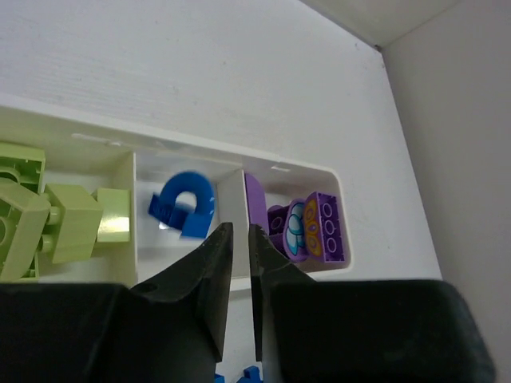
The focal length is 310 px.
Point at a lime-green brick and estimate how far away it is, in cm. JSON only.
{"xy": [69, 231], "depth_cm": 15.6}
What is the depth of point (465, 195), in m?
0.573
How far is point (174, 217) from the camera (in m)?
0.207
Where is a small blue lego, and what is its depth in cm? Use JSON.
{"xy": [178, 215], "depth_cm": 20.7}
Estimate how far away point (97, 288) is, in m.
0.033
